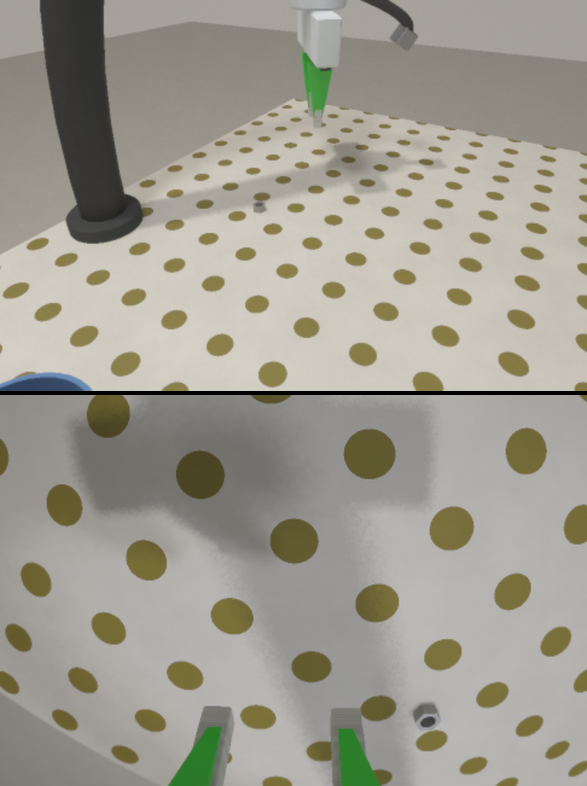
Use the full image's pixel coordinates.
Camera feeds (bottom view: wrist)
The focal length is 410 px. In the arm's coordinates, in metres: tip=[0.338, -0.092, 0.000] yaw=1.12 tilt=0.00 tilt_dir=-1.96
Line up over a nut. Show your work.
Nut: at (425, 721)
Going straight down, the gripper lands at: (291, 596)
Offset right in the image ≈ 0.090 m
Offset up in the image ≈ -0.095 m
Image right, in the arm's axes = (cos(yaw), sin(yaw)) = (cos(1.12), sin(1.12)) = (0.436, 0.900)
Image up, in the arm's axes = (-sin(yaw), cos(yaw)) = (-0.900, 0.436)
Move = offset right * image right + offset up * image up = 0.090 * (0.436, 0.900) + (-0.095) * (-0.900, 0.436) = (0.125, 0.040) m
New position = tip + move = (0.338, -0.092) + (0.125, 0.040) = (0.463, -0.052) m
Length of the move = sqrt(0.125^2 + 0.040^2) = 0.131 m
Already lined up (within 0.02 m)? 0.131 >= 0.02, so no
